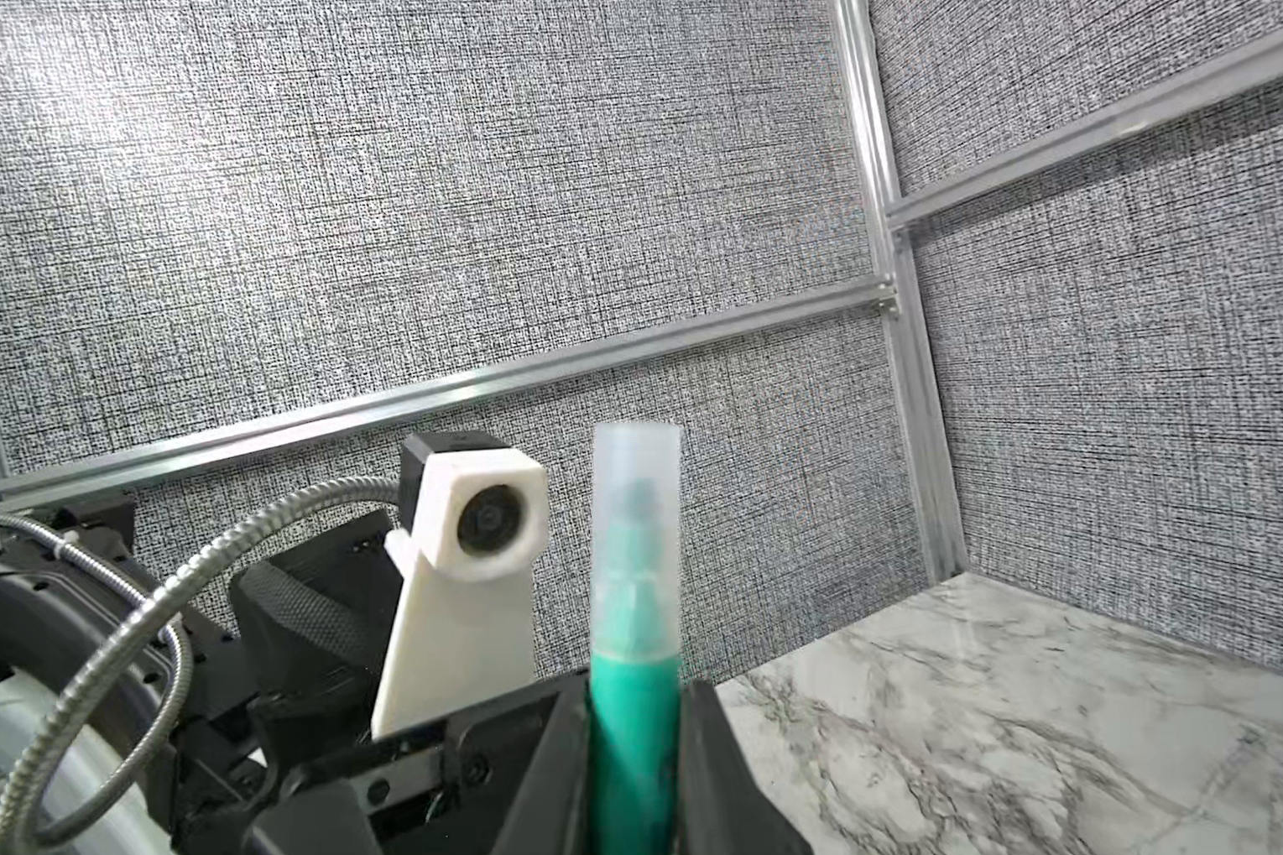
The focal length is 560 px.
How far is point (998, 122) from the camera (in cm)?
64.5
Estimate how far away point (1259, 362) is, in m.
0.492
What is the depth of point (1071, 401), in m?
0.648
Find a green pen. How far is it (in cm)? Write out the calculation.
Location: (638, 449)
Opposite edges: (591, 670), (678, 671)
Size in the image = √((678 − 591)² + (671 − 670)²) = 87 px
Real size ≈ 1.4 cm
Distance from the camera = focal length × real size ÷ size in the image = 560 × 1.4 ÷ 87 = 9.0 cm
